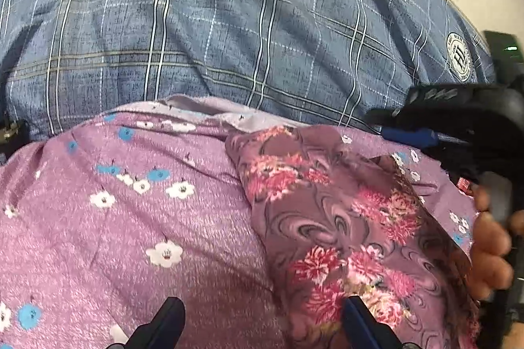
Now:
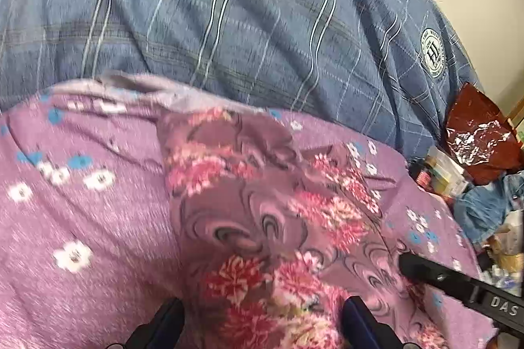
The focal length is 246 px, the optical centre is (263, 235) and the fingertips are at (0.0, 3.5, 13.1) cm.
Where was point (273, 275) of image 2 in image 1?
[347, 261]
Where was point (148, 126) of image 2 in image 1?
[218, 144]
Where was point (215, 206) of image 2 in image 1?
[294, 208]
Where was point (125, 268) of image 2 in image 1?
[215, 263]
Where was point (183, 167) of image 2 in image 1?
[261, 177]
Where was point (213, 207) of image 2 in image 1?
[293, 210]
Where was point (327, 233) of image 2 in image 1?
[385, 229]
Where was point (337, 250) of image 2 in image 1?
[394, 242]
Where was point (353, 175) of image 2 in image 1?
[401, 180]
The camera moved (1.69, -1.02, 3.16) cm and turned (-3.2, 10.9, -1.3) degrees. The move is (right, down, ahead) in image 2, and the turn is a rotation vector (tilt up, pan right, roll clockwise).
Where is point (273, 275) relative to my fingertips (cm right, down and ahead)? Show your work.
Same point in image 1: (347, 261)
Lens distortion: small
With the camera's turn undone = (347, 261) rotated by (3.2, -10.9, 1.3) degrees = (297, 248)
Disparity in y = 248 - 275 = -27 px
Pixels from centre = 248 - 235 = 13 px
Depth = (focal length * move down - pixels from centre * move ahead) / disparity = (246 * (-1.02) - 13 * 3.16) / (-27) = (-250.92 - 41.08) / (-27) = -292 / (-27) = 10.8 cm
Right of the camera = (x - centre x) * depth / focal length = (273 - 263) * 10.8 / 246 = 0.4 cm
Down from the camera = (y - centre y) * depth / focal length = (275 - 235) * 10.8 / 246 = 1.8 cm
From the fingertips = (right, down, depth) - fingertips = (0.4, 1.8, 10.8) - (0.0, 3.5, 13.1) = (0.4, -1.7, -2.3) cm
Between the fingers? no
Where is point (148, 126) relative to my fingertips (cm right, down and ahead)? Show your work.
Same point in image 1: (218, 144)
Lens distortion: too large to triangulate
Depth ≈ 19.4 cm
Right of the camera ≈ -10.6 cm
Down from the camera ≈ -10.0 cm
From the fingertips = (right, down, depth) - fingertips = (-10.6, -10.0, 19.4) - (0.0, 3.5, 13.1) = (-10.6, -13.5, 6.3) cm
Between the fingers? no
